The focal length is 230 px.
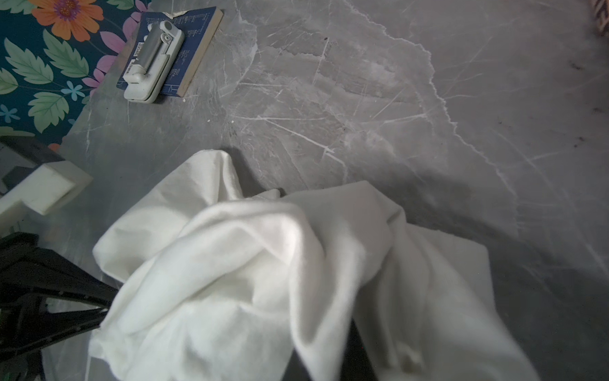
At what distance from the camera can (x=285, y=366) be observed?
9.4cm

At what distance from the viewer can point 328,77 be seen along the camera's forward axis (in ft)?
0.685

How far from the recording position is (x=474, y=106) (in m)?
0.141

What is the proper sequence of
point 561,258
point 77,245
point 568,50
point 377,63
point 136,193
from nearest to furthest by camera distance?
point 561,258
point 568,50
point 377,63
point 136,193
point 77,245

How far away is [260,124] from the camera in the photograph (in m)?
0.235

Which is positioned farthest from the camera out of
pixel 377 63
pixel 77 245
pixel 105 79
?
pixel 105 79

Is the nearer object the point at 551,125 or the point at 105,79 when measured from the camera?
the point at 551,125

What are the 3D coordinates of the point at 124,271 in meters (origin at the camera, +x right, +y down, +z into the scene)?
(-0.142, 0.060, 0.198)

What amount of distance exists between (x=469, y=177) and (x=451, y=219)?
2.7 centimetres

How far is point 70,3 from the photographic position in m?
0.478

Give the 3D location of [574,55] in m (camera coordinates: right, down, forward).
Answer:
(0.163, -0.077, 0.120)

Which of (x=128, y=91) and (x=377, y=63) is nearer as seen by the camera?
(x=377, y=63)

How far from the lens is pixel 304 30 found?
0.800 ft

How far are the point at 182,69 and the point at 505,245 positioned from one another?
1.270ft

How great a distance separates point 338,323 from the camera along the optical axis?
0.075m

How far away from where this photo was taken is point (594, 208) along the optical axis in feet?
0.328

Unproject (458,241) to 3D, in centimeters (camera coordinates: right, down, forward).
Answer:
(8.6, 2.7, 12.0)

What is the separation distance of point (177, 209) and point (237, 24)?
0.248m

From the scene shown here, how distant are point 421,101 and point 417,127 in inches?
0.78

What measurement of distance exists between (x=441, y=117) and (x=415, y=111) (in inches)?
0.71

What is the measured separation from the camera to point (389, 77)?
0.584 feet

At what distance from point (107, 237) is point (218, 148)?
0.115 m

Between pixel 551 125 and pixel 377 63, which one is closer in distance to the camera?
pixel 551 125
